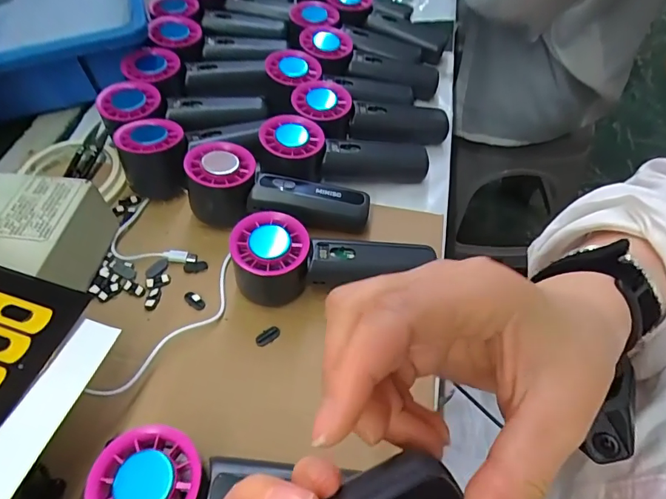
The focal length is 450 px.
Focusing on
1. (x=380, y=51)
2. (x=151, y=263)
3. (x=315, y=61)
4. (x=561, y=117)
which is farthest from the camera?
(x=561, y=117)

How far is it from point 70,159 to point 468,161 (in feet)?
2.318

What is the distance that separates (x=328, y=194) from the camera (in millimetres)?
388

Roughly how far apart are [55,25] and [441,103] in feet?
2.123

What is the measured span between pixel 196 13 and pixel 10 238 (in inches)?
13.24

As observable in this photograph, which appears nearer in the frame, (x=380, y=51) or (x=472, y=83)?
(x=380, y=51)

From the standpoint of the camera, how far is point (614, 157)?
1.451m

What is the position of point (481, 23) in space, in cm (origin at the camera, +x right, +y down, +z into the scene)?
(21.0, -31.8, 63.6)

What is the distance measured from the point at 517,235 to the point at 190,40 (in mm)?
1224

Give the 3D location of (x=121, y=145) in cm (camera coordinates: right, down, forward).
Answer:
(-18.1, -8.9, 38.5)

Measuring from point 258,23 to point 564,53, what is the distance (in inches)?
17.74

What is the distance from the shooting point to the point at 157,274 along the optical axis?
0.372 meters

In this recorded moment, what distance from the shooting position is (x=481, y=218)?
146.0 cm

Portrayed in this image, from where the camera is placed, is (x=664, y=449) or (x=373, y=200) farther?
(x=373, y=200)

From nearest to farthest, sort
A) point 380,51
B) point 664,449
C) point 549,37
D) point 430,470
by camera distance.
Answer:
point 430,470
point 664,449
point 380,51
point 549,37

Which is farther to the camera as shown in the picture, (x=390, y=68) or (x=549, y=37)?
(x=549, y=37)

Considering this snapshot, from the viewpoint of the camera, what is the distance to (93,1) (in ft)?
2.266

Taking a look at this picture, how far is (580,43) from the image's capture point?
65.9 cm

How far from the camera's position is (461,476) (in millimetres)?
182

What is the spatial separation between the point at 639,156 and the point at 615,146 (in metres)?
0.140

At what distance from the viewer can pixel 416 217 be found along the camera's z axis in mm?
428

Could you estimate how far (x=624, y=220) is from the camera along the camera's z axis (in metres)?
0.266

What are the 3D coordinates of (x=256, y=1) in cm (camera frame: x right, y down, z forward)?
(-9.6, -31.2, 56.7)
